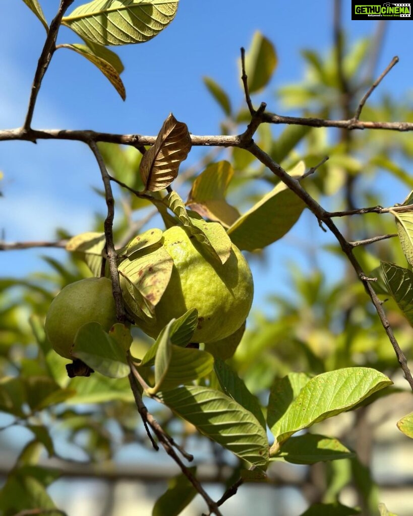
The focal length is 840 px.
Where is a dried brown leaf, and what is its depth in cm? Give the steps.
Pixel: (165, 154)
Opposite edges: (150, 191), (181, 122)
Span in the image = sqrt((181 - 150)^2 + (191 - 122)^2) = 76 px
Physical span: about 4.9 cm
Distance = focal length * physical span / span in the image = 840 * 4.9 / 76 = 54.2 cm
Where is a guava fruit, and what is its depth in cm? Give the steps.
Pixel: (202, 288)
Opposite edges: (167, 230), (231, 334)
Span in the image = sqrt((231 - 167)^2 + (334 - 230)^2) = 122 px
Physical span: about 7.5 cm
Distance = focal length * physical span / span in the image = 840 * 7.5 / 122 = 51.6 cm
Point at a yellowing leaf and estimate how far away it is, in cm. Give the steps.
Pixel: (268, 218)
Opposite edges: (238, 246), (303, 171)
Span in the image = sqrt((303 - 238)^2 + (246 - 171)^2) = 99 px
Physical span: about 7.3 cm
Distance = focal length * physical span / span in the image = 840 * 7.3 / 99 = 61.9 cm
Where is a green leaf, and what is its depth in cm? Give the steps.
Pixel: (328, 398)
Opposite edges: (271, 429), (378, 371)
Span in the image = sqrt((378 - 271)^2 + (429 - 371)^2) = 122 px
Physical span: about 7.4 cm
Distance = focal length * physical span / span in the image = 840 * 7.4 / 122 = 51.0 cm
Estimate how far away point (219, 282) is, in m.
0.514
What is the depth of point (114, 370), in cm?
45.5
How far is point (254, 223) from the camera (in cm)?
61.3
